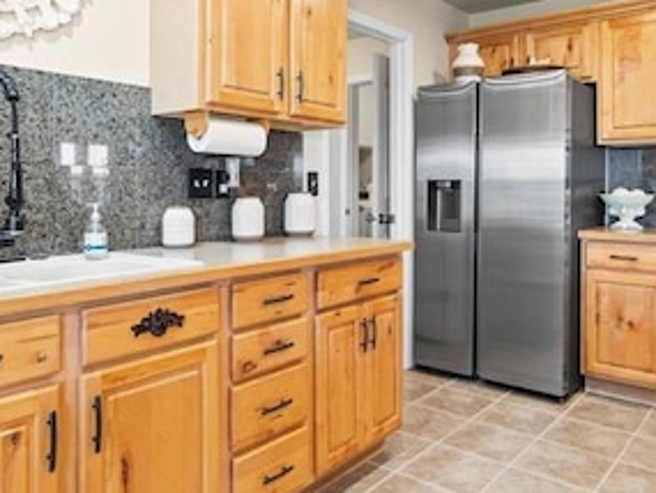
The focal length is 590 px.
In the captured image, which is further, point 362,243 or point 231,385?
point 362,243

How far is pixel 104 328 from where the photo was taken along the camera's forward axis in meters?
1.50

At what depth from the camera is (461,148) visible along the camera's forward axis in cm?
343

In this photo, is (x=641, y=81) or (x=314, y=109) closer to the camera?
(x=314, y=109)

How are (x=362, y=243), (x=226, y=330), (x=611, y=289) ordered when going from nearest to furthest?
1. (x=226, y=330)
2. (x=362, y=243)
3. (x=611, y=289)

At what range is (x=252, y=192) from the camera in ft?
8.82

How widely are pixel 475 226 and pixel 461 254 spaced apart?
191mm

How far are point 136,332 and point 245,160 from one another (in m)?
1.24

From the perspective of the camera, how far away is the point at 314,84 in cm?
247

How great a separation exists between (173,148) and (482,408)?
207 centimetres

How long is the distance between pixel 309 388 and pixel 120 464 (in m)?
0.73

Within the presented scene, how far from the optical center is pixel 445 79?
12.9 feet

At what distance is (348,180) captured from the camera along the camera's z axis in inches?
189

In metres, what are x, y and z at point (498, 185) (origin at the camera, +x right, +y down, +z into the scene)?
(0.98, -0.36, 3.29)

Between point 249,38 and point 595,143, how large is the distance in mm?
2249

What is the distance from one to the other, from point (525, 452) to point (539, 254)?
1.05 m

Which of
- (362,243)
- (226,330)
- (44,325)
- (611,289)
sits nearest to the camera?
(44,325)

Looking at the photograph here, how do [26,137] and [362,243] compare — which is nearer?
[26,137]

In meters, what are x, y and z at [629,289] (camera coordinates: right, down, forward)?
(1.61, 0.21, 3.10)

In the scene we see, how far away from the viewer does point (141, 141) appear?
222 cm

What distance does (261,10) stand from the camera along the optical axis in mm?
2189

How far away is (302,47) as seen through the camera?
239 cm

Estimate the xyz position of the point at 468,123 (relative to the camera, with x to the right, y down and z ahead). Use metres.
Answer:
(0.84, -0.74, 3.38)
